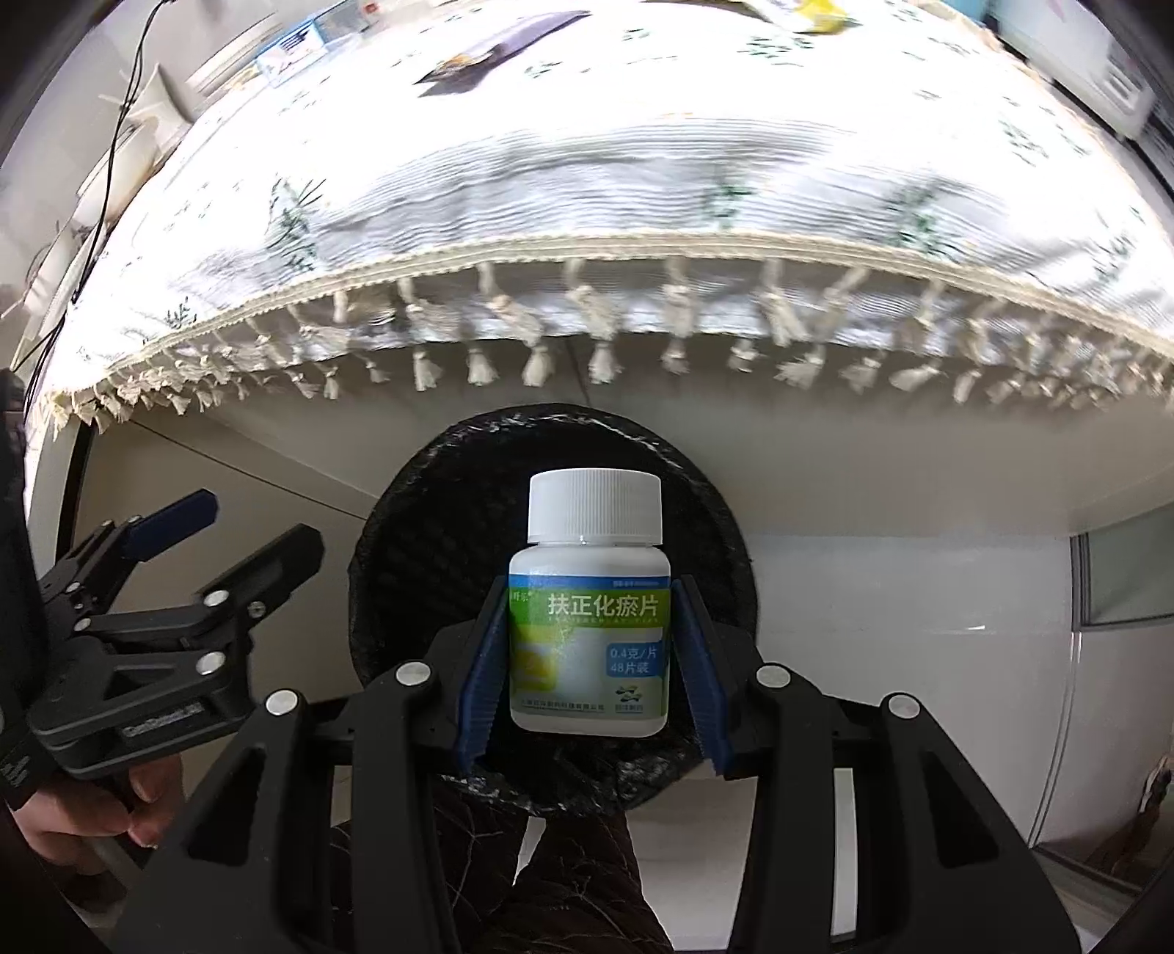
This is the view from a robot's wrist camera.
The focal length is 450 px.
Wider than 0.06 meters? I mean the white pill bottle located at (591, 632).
No.

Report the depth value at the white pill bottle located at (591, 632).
10 centimeters.

